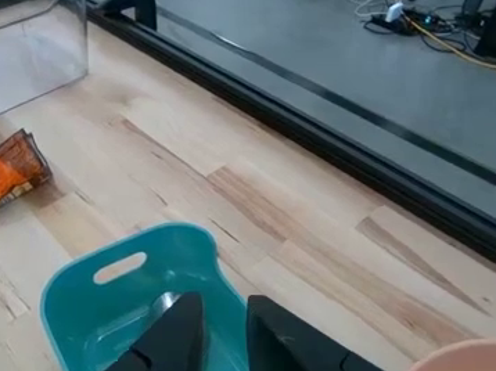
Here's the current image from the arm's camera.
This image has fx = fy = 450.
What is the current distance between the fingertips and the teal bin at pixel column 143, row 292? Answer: ~181mm
